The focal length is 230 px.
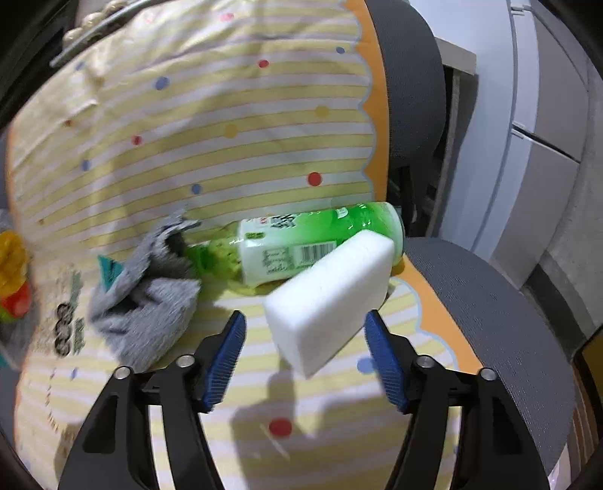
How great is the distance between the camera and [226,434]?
116 millimetres

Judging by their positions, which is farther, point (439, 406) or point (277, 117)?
point (277, 117)

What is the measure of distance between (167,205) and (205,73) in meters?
0.140

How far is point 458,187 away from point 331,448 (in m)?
0.557

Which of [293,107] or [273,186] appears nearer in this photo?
[293,107]

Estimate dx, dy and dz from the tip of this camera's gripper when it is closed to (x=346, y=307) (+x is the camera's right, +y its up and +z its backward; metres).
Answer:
(0.026, 0.004, -0.015)

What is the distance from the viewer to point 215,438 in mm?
113

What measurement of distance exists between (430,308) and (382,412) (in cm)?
10.3

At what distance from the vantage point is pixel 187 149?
0.605 ft

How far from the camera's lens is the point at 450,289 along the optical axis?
0.195 metres

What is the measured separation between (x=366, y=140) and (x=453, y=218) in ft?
1.328

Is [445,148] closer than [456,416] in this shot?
No

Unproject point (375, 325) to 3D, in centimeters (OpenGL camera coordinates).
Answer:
(3.3, -3.1, -9.9)

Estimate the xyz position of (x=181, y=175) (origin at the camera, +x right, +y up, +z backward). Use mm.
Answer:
(-121, 80, -196)

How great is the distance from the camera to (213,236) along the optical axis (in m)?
0.220

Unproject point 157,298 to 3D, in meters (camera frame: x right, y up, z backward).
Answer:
(-0.114, -0.032, -0.153)

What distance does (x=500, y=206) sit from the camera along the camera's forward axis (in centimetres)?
32.6

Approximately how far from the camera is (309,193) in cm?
23.8

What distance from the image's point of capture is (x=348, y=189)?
0.244 metres

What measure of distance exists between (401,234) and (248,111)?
0.180 m

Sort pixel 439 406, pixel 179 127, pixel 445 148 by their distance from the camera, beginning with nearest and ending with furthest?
pixel 439 406 → pixel 179 127 → pixel 445 148

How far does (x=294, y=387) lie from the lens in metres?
0.147

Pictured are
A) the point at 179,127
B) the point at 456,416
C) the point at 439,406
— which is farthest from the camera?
the point at 179,127

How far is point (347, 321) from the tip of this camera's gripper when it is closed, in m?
0.039

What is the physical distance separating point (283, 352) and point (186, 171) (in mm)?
186

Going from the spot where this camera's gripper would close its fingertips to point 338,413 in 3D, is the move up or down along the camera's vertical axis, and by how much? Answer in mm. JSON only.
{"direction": "down", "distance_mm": 69}

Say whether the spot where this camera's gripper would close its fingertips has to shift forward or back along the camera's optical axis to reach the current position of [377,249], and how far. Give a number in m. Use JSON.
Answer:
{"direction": "forward", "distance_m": 0.027}
